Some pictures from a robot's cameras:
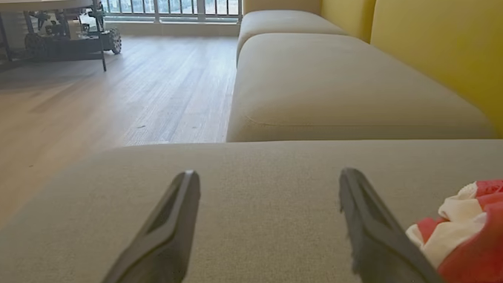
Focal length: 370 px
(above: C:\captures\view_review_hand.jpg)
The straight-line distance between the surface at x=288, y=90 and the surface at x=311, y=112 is 105 mm.
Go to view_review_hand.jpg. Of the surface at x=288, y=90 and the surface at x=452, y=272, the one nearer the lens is the surface at x=452, y=272.
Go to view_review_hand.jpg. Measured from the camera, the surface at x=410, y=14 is 1170 mm away.
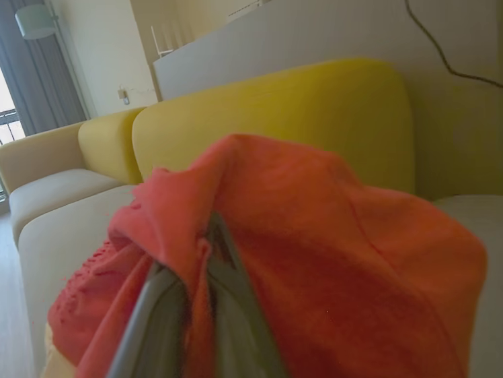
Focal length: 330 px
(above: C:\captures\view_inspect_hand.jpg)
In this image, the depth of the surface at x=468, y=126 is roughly 756 mm.
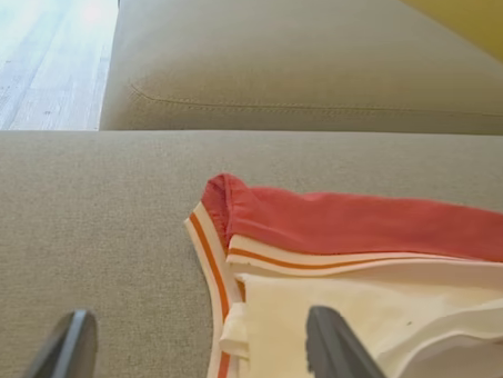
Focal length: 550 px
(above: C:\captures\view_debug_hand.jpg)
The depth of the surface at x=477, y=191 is 380 mm.
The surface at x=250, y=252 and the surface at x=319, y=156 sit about 164 mm from each other.
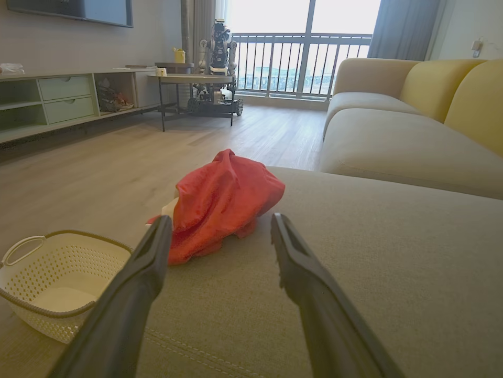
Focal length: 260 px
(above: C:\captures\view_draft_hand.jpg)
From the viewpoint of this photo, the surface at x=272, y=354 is 238 mm away.
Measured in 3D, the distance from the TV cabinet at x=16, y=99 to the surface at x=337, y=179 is 2076 mm.
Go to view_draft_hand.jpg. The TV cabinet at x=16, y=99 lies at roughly 1493 mm from the camera.
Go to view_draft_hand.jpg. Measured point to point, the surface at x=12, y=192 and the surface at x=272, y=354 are 1505 mm apart.
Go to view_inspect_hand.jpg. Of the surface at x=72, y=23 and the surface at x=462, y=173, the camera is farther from the surface at x=72, y=23.
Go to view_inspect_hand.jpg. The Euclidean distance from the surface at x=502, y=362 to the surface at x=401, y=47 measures 654 mm.
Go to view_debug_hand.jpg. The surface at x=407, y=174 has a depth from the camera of 393 mm.
